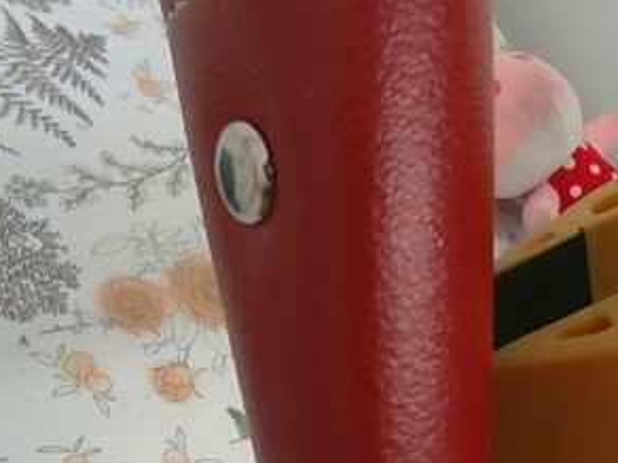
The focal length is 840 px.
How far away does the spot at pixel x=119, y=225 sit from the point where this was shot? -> Looks like 387 millimeters.
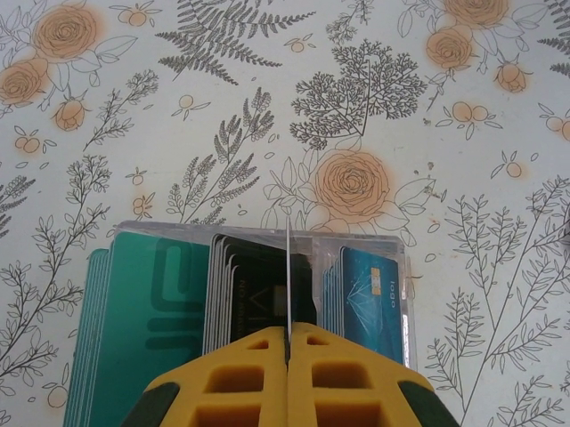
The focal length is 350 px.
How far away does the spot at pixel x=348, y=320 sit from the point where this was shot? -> Looks like 122 millimeters.
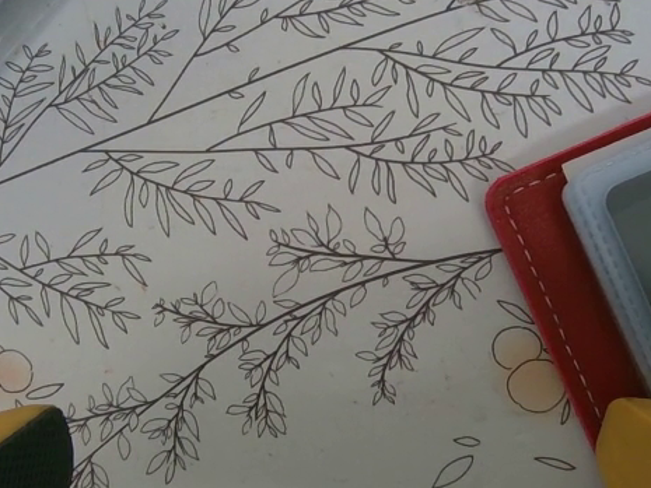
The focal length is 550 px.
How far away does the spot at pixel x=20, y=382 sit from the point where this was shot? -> Looks like 116 millimeters.
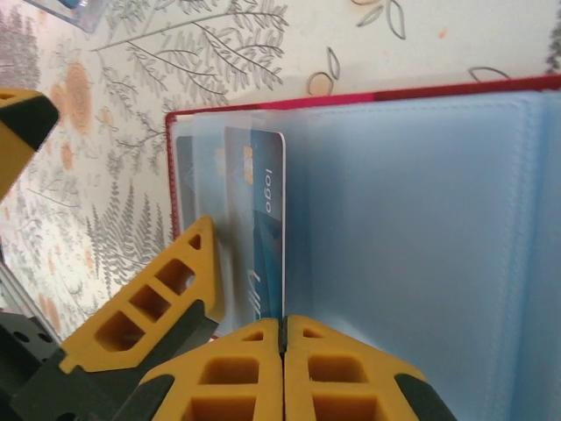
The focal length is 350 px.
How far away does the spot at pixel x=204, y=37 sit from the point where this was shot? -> Looks like 137 millimeters.
